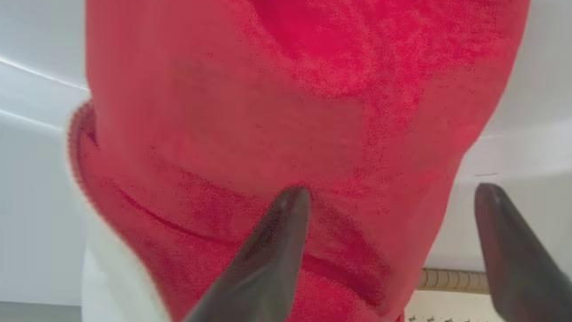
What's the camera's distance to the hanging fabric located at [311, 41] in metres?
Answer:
0.098 metres
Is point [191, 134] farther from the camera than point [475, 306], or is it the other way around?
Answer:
point [475, 306]
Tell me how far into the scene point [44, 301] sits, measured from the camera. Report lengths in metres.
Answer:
0.395 metres
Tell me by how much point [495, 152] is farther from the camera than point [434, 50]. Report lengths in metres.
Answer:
0.071 metres
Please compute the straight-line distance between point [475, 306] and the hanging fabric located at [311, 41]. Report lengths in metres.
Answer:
0.236 metres
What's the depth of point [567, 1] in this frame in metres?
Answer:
0.121 metres
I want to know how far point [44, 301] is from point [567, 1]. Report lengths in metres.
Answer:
0.420 metres
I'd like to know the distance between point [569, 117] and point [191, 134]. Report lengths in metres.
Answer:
0.139 metres
